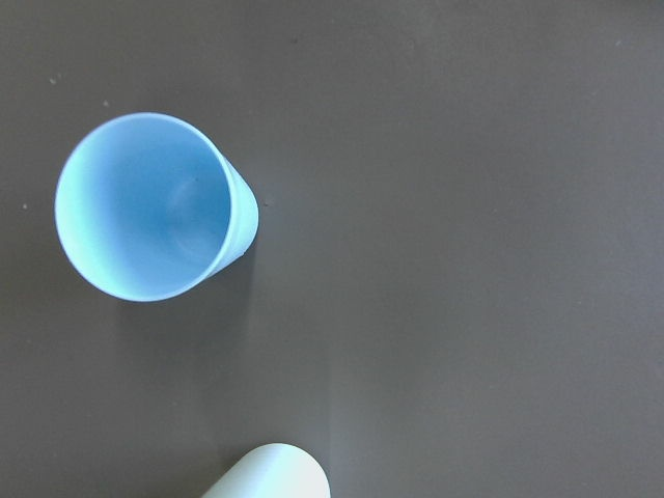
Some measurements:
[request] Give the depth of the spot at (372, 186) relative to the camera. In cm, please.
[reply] Maybe 27.0 centimetres.
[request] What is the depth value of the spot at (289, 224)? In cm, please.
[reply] The spot at (289, 224) sits about 27.4 centimetres away.
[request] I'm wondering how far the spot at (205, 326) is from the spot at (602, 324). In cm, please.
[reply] Around 22.1 centimetres.
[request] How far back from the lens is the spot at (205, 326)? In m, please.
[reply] It's about 0.279 metres away.
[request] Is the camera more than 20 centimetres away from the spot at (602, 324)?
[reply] Yep
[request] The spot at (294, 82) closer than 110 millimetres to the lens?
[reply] Nope
